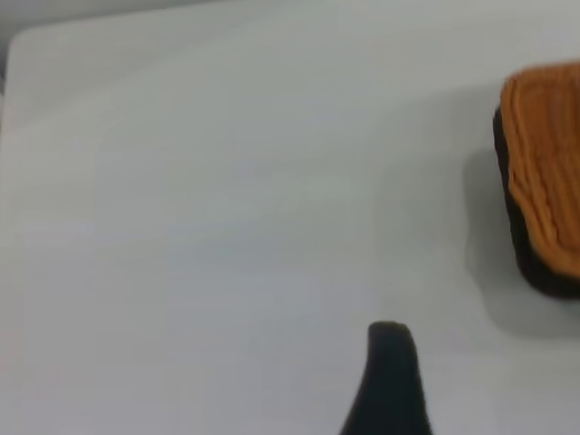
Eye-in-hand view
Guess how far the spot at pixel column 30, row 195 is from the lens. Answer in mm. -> The spot at pixel column 30, row 195 sits about 726 millimetres away.
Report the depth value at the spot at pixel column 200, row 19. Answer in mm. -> It's roughly 824 millimetres from the lens.
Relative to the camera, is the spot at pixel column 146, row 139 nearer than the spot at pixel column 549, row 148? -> no
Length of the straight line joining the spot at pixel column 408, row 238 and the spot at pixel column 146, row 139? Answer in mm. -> Around 302 millimetres, point to point.
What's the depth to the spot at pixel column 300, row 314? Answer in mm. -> The spot at pixel column 300, row 314 sits about 642 millimetres away.
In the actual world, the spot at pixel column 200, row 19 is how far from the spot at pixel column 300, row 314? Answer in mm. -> Best guess: 393 millimetres.
